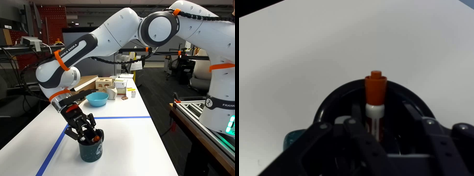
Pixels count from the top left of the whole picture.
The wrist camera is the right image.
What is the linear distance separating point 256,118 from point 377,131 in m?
0.173

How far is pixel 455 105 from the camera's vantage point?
27.2 cm

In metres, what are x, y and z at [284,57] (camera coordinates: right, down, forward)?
(-0.116, -0.050, 0.302)

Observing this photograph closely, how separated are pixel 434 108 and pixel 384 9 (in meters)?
0.212

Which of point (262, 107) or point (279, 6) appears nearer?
point (262, 107)

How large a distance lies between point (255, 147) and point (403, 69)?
0.763ft

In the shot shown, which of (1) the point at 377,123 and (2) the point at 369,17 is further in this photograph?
(2) the point at 369,17

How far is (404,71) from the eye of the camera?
0.299 metres

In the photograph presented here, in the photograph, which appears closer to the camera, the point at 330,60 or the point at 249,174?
the point at 249,174

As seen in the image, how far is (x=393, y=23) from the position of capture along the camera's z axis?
352 millimetres

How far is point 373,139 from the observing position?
0.329 ft

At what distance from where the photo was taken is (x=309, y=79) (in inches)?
11.13

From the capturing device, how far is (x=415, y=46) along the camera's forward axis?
1.071ft

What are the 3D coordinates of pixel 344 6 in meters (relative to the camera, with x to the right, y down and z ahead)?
(-0.023, -0.159, 0.371)

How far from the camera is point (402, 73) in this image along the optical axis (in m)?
0.296

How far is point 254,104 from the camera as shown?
257 millimetres

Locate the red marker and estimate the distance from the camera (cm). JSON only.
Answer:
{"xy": [375, 108], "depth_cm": 16.0}

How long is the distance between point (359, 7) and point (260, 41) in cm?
19.1
